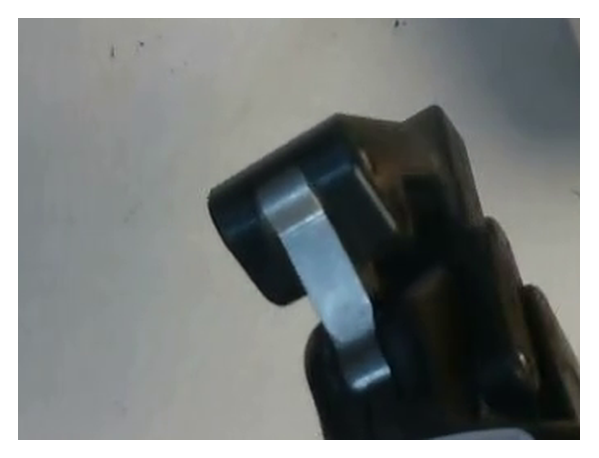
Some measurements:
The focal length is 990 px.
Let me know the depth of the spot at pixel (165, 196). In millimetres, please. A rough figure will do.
494

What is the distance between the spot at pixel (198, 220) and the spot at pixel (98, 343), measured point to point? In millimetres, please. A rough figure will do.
94

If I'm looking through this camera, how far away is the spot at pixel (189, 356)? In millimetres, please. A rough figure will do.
550

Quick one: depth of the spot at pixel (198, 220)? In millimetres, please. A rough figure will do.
504

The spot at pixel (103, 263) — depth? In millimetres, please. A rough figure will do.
511

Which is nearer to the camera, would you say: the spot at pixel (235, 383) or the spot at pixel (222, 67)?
spot at pixel (222, 67)

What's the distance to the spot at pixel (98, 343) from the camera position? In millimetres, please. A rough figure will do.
537

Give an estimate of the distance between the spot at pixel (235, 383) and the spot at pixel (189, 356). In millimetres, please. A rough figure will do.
34

